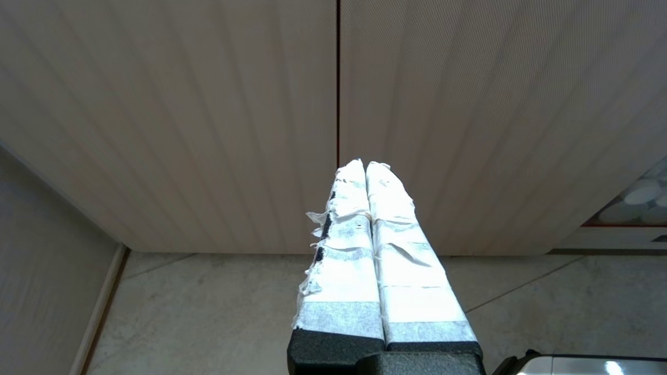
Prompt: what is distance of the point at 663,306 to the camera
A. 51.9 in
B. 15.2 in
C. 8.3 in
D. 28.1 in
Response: D.

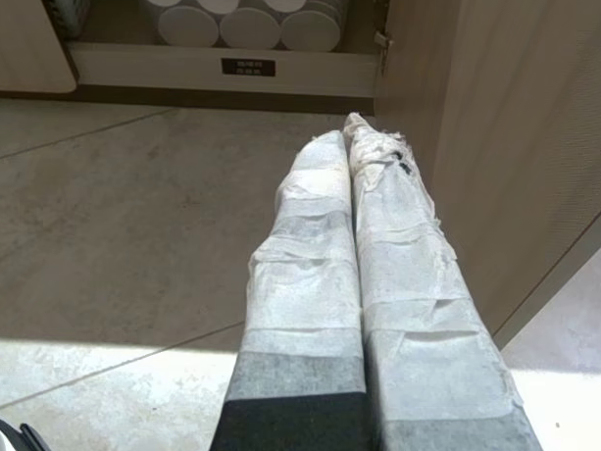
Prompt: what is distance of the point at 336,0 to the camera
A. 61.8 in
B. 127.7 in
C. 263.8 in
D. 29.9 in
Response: D.

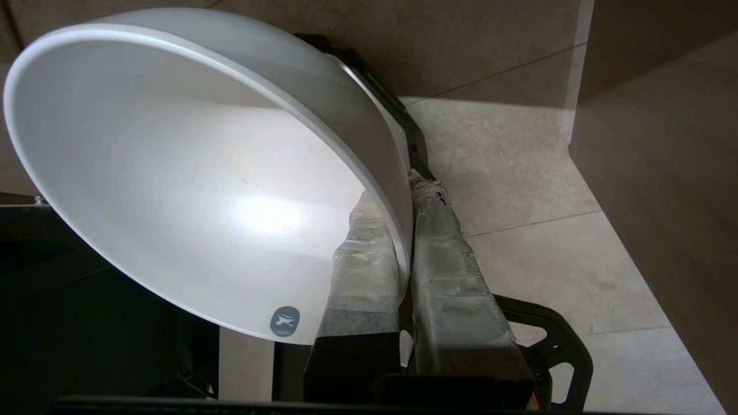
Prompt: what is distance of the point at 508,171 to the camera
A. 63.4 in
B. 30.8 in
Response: B.

